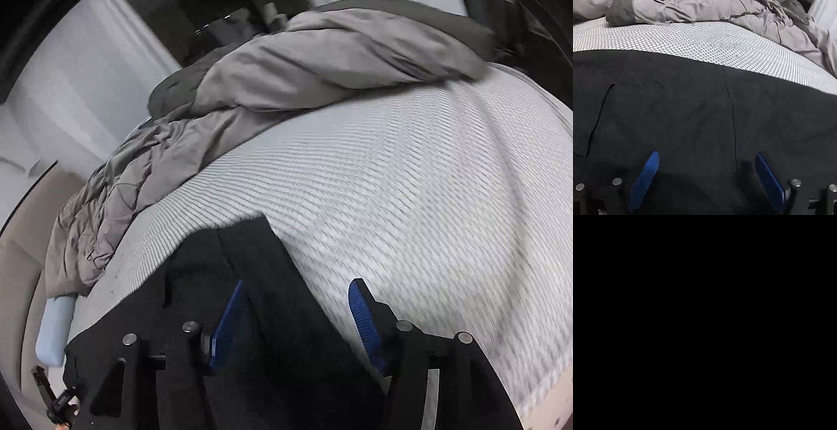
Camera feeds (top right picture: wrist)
Of the two, the surface at [708, 4] and the surface at [631, 14], which one is farther back?
1: the surface at [631, 14]
2: the surface at [708, 4]
2
Of the two, the surface at [650, 5] and the surface at [730, 8], which one is farther back?
1: the surface at [650, 5]
2: the surface at [730, 8]
2
what is distance of the surface at [736, 1] to the camera
1: 52.5 centimeters
2: 26.9 centimeters
3: 13.8 centimeters
4: 102.2 centimeters
1
How far off is the surface at [730, 8] from the surface at [780, 19]?
1: 25.5 centimeters
2: 14.3 centimeters
3: 8.1 centimeters
1
depth from camera for the surface at [800, 23]
1: 11.1 centimeters
2: 31.6 centimeters
3: 18.7 centimeters
4: 53.5 centimeters
4
